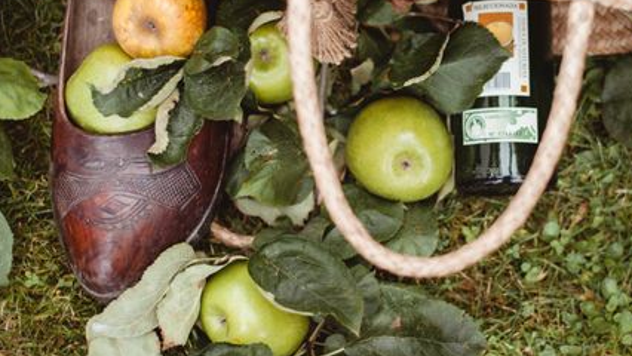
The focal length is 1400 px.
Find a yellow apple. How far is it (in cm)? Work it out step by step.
Position in the image: (159, 17)
Opposite edges: (113, 31), (203, 2)
Span in pixels = √((203 − 113)² + (31 − 2)²) = 95 px
Physical span ≈ 6.3 cm
Depth = focal length × physical span ÷ span in pixels = 1400 × 6.3 ÷ 95 = 92.8 cm
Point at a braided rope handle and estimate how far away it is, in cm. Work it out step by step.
Position in the image: (331, 174)
Opposite edges: (295, 106), (551, 174)
Span in pixels = √((551 − 295)² + (174 − 106)²) = 265 px
Physical span ≈ 15.3 cm
Depth = focal length × physical span ÷ span in pixels = 1400 × 15.3 ÷ 265 = 80.8 cm
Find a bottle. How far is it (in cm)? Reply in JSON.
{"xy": [505, 94], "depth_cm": 95.1}
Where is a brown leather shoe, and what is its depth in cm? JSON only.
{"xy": [122, 171], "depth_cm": 95.4}
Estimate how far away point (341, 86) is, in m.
1.036
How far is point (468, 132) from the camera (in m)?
0.955
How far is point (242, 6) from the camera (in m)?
0.947
